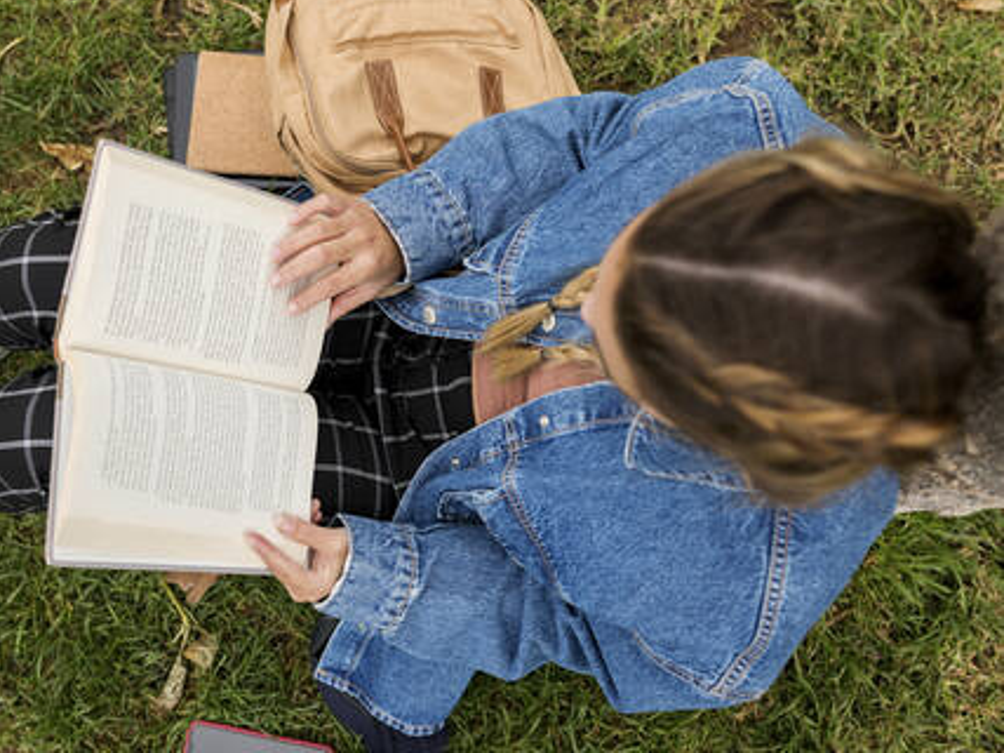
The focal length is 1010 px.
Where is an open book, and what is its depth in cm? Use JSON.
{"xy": [179, 377], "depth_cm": 82.1}
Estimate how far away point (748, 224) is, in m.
0.57
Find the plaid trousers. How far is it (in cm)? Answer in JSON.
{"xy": [17, 417], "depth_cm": 92.0}
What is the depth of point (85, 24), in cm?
122.3
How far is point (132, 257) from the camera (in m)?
0.81
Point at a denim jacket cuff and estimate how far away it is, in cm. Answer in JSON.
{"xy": [375, 575], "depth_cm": 84.2}
